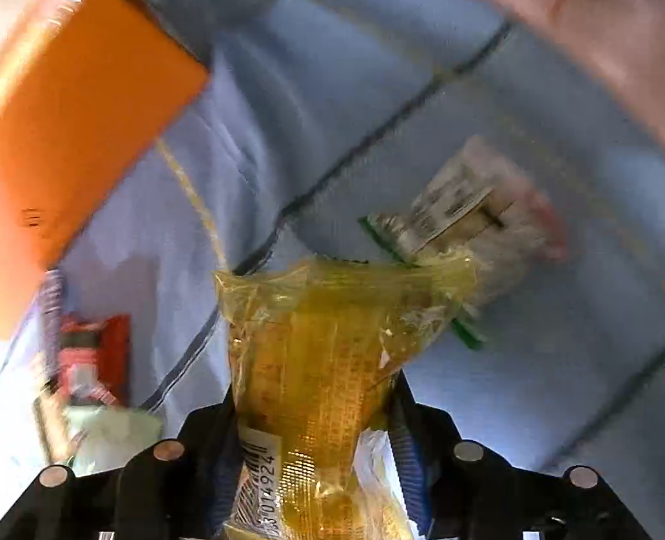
pixel column 423, row 366 camera distance (inches)	7
distance from camera to pixel column 631, row 133 (inches)	7
pixel column 309, row 203 distance from viewpoint (inches)	9
pixel column 611, row 408 camera range (inches)	6
